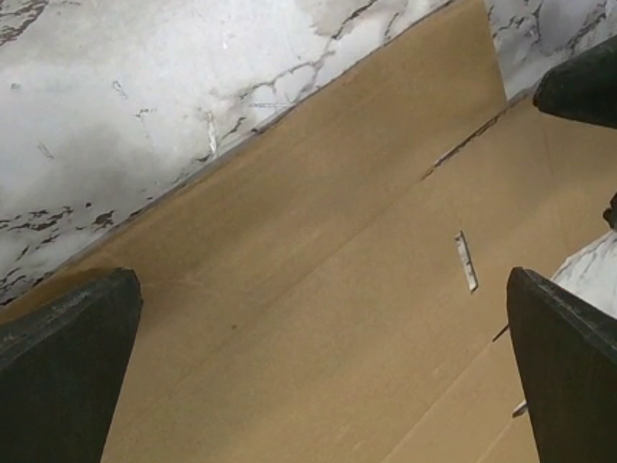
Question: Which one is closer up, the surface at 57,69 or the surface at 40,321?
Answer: That's the surface at 40,321.

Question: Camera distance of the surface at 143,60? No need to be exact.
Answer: 15 cm.

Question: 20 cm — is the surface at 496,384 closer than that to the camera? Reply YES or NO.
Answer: NO.

